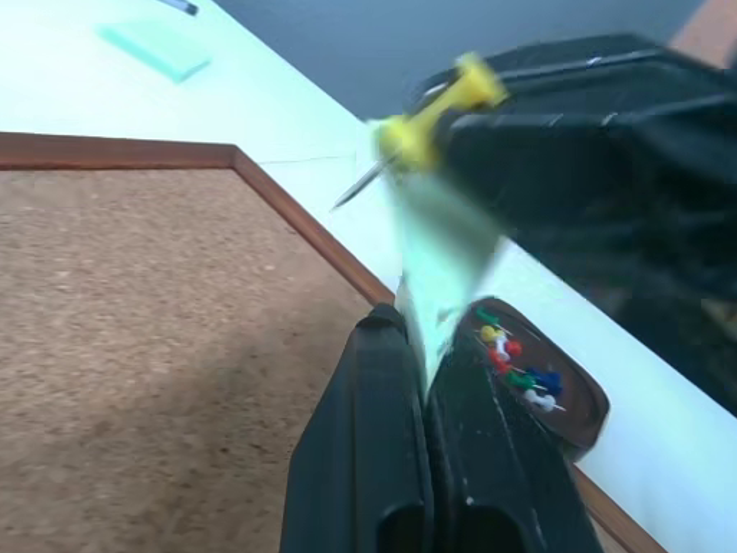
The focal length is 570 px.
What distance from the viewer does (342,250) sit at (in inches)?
10.36

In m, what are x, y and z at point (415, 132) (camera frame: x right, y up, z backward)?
(0.006, 0.018, -0.071)

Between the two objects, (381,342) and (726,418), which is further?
(726,418)

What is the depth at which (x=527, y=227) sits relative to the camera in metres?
0.07

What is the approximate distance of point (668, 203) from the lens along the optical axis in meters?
0.07

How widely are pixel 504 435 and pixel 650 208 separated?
32 mm

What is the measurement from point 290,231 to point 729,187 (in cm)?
20.4

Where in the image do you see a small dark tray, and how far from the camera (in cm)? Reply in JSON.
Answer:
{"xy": [585, 417], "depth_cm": 28.5}

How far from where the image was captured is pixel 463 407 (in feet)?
0.21

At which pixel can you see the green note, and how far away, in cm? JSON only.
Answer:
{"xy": [440, 256], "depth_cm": 7.7}

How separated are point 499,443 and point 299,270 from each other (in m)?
0.18

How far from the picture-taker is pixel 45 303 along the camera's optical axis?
0.14 m

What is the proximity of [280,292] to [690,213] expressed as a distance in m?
0.16

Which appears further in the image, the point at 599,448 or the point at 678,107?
the point at 599,448

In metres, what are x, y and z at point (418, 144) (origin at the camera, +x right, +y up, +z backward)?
(0.006, 0.016, -0.069)

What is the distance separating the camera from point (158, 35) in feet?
1.31

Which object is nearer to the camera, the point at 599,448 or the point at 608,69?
the point at 608,69

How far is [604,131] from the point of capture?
0.06m

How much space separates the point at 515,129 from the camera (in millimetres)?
64
